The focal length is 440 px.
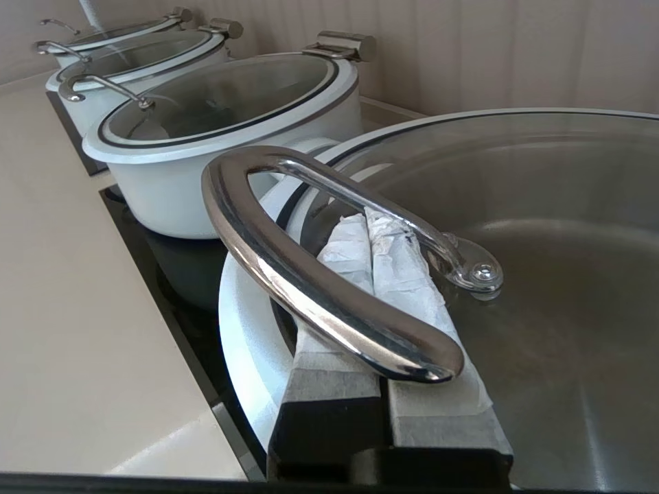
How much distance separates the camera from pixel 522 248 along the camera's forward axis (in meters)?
0.310

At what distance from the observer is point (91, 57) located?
2.527ft

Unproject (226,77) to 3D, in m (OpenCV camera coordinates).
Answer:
(-0.143, -0.235, 0.613)

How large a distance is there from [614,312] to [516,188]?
0.105 metres

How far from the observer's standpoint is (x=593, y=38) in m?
0.400

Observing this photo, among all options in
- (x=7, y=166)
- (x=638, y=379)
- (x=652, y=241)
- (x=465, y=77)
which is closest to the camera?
(x=638, y=379)

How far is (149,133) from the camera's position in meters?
0.492

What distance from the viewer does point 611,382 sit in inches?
9.59

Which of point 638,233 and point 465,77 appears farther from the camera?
point 465,77

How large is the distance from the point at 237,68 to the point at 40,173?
41.0 cm

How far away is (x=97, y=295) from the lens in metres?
0.456

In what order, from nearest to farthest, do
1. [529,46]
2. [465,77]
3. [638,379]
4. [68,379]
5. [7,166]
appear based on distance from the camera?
[638,379], [68,379], [529,46], [465,77], [7,166]

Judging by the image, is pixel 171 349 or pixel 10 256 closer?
pixel 171 349

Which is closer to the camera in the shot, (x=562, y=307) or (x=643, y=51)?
(x=562, y=307)

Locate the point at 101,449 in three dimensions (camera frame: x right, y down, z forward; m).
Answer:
(-0.162, 0.143, 0.311)

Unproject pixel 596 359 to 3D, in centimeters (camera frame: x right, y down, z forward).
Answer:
(15.6, 6.6, 25.4)

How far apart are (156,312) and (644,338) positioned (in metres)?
0.386

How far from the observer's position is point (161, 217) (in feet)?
1.595

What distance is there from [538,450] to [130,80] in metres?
0.771

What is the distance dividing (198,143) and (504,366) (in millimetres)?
324

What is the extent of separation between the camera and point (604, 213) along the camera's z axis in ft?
0.992

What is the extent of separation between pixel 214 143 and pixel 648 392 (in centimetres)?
37.5

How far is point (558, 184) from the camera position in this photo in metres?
0.312
